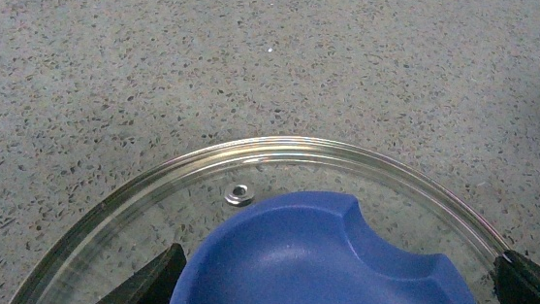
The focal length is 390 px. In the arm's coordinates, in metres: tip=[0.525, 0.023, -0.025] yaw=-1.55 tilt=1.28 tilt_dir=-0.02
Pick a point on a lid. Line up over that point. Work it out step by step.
Lid: at (174, 204)
Where the gripper would land: (335, 262)
Offset right in the image ≈ -0.050 m
Offset up in the image ≈ 0.032 m
Image right, in the arm's axes = (cos(yaw), sin(yaw)) = (cos(-1.55), sin(-1.55)) = (0.021, -1.000)
Image up, in the arm's axes = (-sin(yaw), cos(yaw)) = (1.000, 0.021)
Move = offset right × image right + offset up × image up = -0.050 × (0.021, -1.000) + 0.032 × (1.000, 0.021) = (0.031, 0.051) m
New position = tip + move = (0.525, 0.023) + (0.031, 0.051) = (0.556, 0.074) m
Length of the move = √(0.031² + 0.051²) = 0.060 m
Lined up before the move (within 0.02 m)? 0.060 ≥ 0.02, so no
